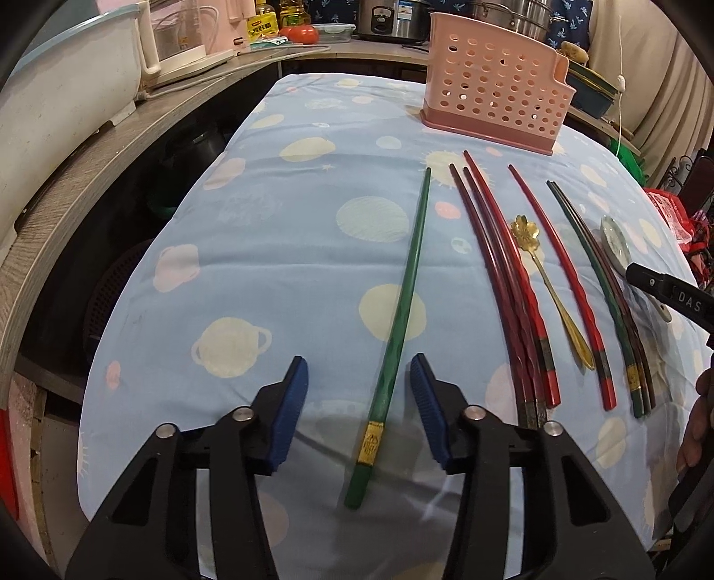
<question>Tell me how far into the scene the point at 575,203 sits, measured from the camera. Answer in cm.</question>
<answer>21.1 cm</answer>
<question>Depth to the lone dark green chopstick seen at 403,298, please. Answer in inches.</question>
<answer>5.8 in</answer>
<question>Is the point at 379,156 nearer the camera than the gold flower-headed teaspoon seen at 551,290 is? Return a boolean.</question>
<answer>false</answer>
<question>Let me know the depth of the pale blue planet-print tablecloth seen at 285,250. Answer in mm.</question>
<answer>165 mm</answer>
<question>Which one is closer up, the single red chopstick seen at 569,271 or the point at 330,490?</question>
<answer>the point at 330,490</answer>
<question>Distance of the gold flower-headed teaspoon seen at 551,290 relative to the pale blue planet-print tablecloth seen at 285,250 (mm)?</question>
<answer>178 mm</answer>
